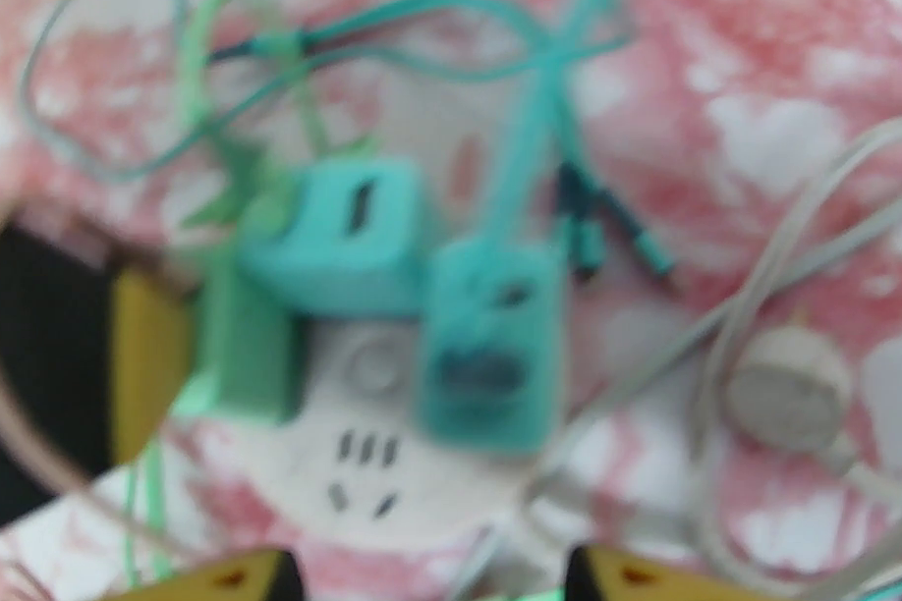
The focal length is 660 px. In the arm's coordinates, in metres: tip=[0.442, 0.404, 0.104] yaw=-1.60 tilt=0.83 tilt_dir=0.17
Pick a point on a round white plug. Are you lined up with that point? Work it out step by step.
Round white plug: at (789, 390)
Going straight down, the gripper lands at: (513, 536)
Gap right in the image ~ 0.076 m
Gap up in the image ~ 0.034 m
Image right, in the arm's axes = (cos(yaw), sin(yaw)) = (cos(-1.60), sin(-1.60)) = (-0.029, -1.000)
Image up, in the arm's axes = (-sin(yaw), cos(yaw)) = (1.000, -0.029)
Move = gap right * image right + gap up * image up = 0.076 * (-0.029, -1.000) + 0.034 * (1.000, -0.029) = (0.032, -0.077) m
Target = tip + move = (0.442, 0.404) + (0.032, -0.077) = (0.474, 0.327) m
Distance to move = sqrt(0.032**2 + (-0.077)**2) = 0.083 m
Lined up (within 0.02 m)? 0.083 >= 0.02, so no
